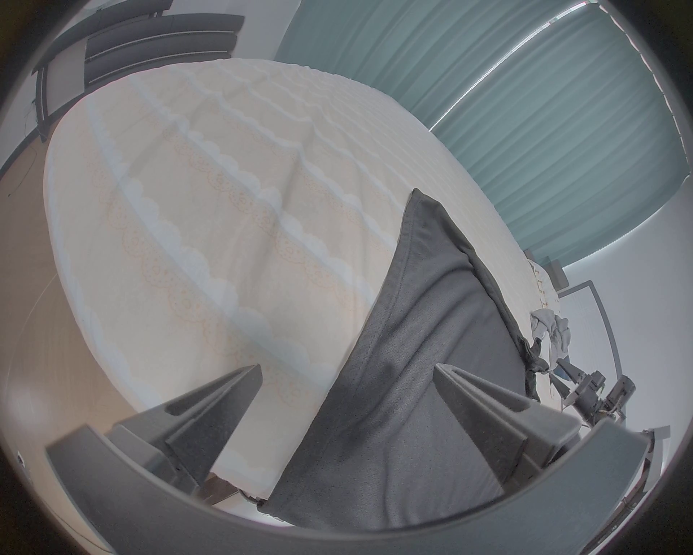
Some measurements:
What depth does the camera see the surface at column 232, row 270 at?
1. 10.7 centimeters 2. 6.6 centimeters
1

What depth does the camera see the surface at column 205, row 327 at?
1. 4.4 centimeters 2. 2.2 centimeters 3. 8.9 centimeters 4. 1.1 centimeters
3

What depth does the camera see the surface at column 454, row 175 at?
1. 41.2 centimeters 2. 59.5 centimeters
2

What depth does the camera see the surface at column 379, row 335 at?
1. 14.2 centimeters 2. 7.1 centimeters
1

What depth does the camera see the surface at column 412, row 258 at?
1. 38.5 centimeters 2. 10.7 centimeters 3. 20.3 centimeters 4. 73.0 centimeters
3

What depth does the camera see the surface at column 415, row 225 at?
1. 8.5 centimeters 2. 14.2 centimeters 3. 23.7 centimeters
3

